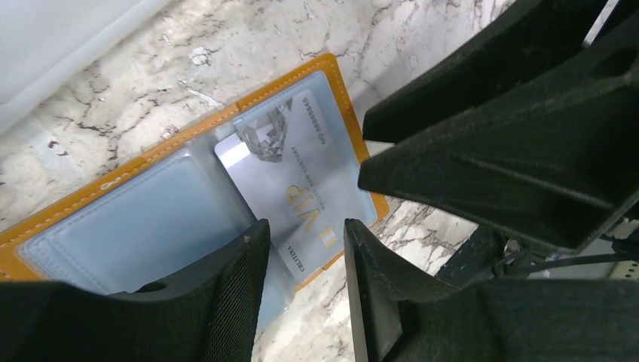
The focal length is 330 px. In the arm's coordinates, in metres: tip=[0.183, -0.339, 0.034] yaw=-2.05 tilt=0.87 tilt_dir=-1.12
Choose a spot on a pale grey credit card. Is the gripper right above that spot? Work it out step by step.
Pale grey credit card: pixel (285, 164)
Spot straight below the gripper: (289, 217)
Error right in the image: about -0.003 m
Error up in the image: about 0.027 m
Image right, in the arm's axes = (cos(yaw), sin(yaw)) = (cos(-2.05), sin(-2.05)) = (-0.461, -0.887)
Image up, in the arm's axes = (-sin(yaw), cos(yaw)) = (0.887, -0.461)
Move = error right * image right + error up * image up = -0.003 * (-0.461, -0.887) + 0.027 * (0.887, -0.461) = (0.025, -0.010) m
New position = tip + move = (0.183, -0.339) + (0.025, -0.010) = (0.208, -0.349) m
Distance to move = sqrt(0.025^2 + (-0.010)^2) = 0.027 m
Lined up (within 0.02 m)? 0.027 >= 0.02, so no
